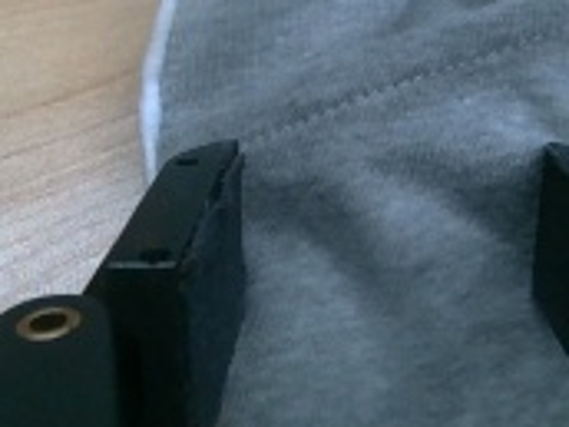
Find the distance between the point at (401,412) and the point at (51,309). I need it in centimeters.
approx 4.5 cm
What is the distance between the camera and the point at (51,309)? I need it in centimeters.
Around 7.0 cm.
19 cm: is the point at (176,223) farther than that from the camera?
No.
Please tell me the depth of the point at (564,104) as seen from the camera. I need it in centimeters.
Roughly 11.3 cm.
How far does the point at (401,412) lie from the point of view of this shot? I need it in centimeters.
Roughly 9.2 cm from the viewpoint.
